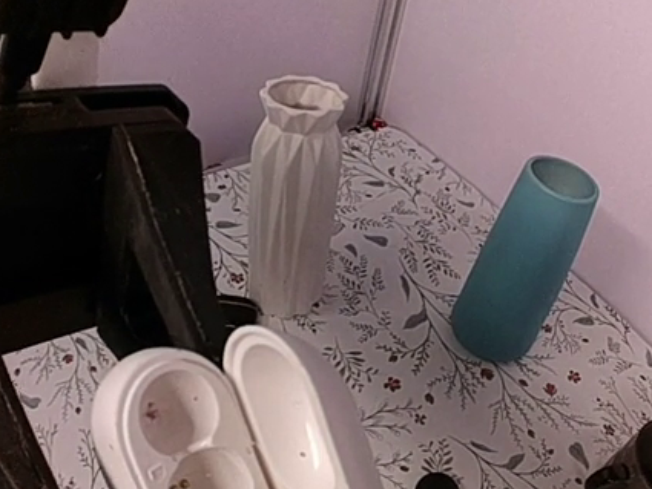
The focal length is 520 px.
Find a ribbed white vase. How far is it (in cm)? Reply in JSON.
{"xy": [295, 170], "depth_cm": 41.2}
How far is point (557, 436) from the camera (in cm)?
50.3
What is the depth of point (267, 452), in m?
0.086
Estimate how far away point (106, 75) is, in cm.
55.5
